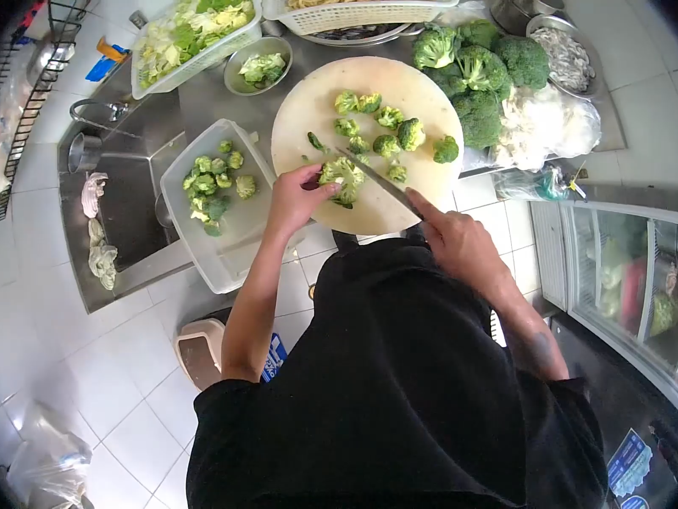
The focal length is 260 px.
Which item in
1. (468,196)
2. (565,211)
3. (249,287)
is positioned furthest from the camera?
(468,196)

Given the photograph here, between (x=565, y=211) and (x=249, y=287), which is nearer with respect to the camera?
(x=249, y=287)

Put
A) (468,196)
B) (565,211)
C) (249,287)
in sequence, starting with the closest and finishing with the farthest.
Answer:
(249,287) → (565,211) → (468,196)

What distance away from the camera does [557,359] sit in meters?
0.259

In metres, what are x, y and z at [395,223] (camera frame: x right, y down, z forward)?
(0.102, -0.056, 0.469)

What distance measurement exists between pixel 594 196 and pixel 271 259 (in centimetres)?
94.2

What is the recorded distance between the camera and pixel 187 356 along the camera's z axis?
3.126ft

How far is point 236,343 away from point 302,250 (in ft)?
3.542

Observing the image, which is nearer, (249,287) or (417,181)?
(249,287)

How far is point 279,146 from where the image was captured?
0.464m

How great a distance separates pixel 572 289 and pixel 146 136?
90.11 inches

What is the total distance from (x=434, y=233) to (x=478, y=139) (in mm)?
290

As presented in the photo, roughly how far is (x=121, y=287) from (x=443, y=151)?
108.7 cm

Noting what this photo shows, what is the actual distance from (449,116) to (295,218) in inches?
13.59

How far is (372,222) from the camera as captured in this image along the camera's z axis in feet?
1.546

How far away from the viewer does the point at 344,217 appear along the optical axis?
473 millimetres

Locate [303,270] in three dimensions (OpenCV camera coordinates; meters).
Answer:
(-0.188, 0.086, 1.401)

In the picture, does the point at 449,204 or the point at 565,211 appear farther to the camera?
the point at 449,204

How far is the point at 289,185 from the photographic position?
0.376 metres

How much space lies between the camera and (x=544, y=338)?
0.880 feet

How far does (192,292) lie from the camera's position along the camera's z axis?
1.220 m

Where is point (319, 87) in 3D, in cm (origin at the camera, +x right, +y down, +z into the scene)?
(-3.9, -33.0, 44.0)

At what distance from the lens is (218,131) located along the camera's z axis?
551 millimetres
